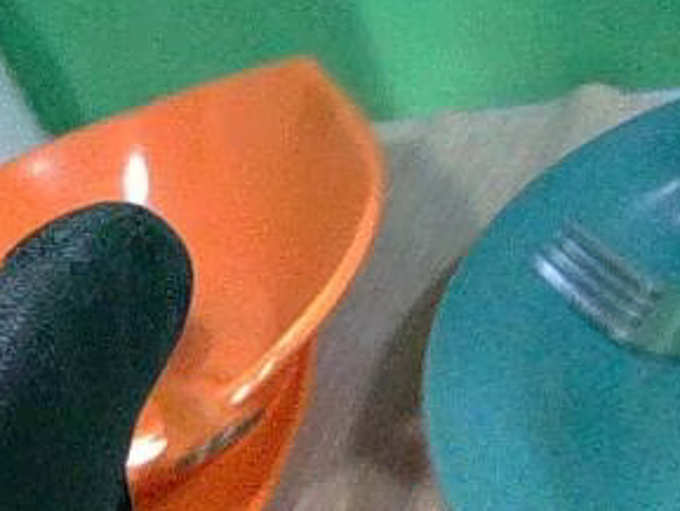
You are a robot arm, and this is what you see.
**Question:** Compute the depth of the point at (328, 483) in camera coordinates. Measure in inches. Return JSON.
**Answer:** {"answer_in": 10.0}

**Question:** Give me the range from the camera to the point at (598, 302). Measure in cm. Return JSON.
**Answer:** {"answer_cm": 25.2}

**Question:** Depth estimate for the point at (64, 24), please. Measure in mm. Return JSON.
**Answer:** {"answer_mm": 418}

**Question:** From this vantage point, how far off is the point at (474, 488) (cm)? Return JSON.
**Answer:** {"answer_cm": 20.5}

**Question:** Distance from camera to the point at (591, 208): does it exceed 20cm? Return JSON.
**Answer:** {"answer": true}

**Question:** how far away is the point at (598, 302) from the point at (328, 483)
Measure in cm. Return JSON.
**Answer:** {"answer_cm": 8.5}

